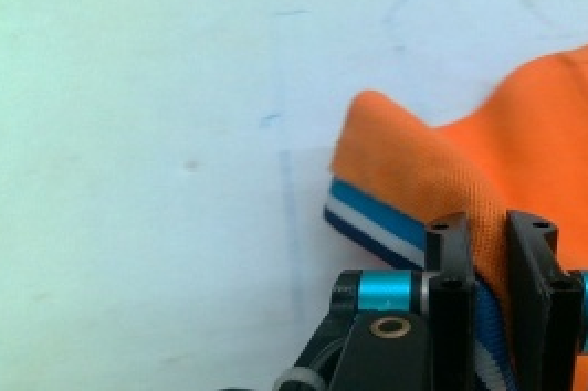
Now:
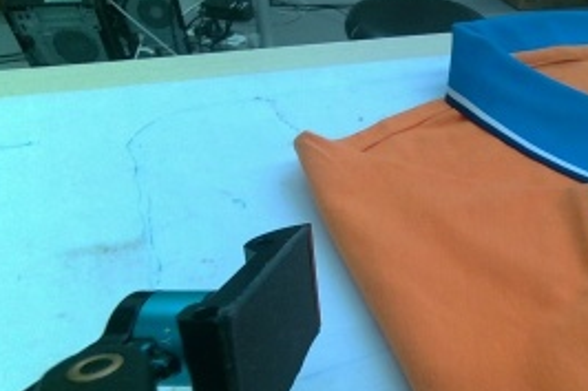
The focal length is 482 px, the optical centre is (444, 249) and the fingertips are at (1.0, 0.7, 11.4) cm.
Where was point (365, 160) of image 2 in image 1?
out of view
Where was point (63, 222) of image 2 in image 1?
[344, 93]
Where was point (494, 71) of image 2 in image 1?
out of view
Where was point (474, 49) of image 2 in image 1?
out of view
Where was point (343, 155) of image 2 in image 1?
out of view
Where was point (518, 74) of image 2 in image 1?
out of view
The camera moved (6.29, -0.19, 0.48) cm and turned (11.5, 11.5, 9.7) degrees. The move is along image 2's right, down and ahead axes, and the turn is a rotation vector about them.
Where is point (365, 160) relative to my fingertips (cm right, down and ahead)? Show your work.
Same point in image 1: out of view, so can't triangulate
Depth ≈ 22.3 cm
Right of the camera = (x − centre x) × depth / focal length = (365 − 444) × 22.3 / 482 = -3.7 cm
Down from the camera = (y − centre y) × depth / focal length = (160 − 249) × 22.3 / 482 = -4.1 cm
From the fingertips = (right, down, depth) − fingertips = (-3.7, -4.1, 22.3) − (1.0, 0.7, 11.4) = (-4.7, -4.8, 10.9) cm
Is that point where the fingertips would close? no
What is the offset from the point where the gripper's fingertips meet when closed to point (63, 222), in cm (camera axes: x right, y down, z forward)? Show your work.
Same point in image 1: (344, 93)
Lens distortion: small
Without the rotation = (344, 93) rotated by (-11.5, -11.5, -9.7) degrees = (226, 215)
Parallax in x = 226 − 63 = 163 px
Pixels from centre = 226 − 444 = -218 px
Depth = (focal length × move right − pixels from centre × move ahead) / parallax = (482 × 6.29 − (-218) × 0.48) / 163 = (3031.78 − (-104.64)) / 163 = 3136.42 / 163 = 19.2 cm
Right of the camera ≈ -15.4 cm
Down from the camera ≈ -1.1 cm
From the fingertips = (right, down, depth) − fingertips = (-15.4, -1.1, 19.2) − (1.0, 0.7, 11.4) = (-16.4, -1.8, 7.8) cm
Is that point where the fingertips would close? no
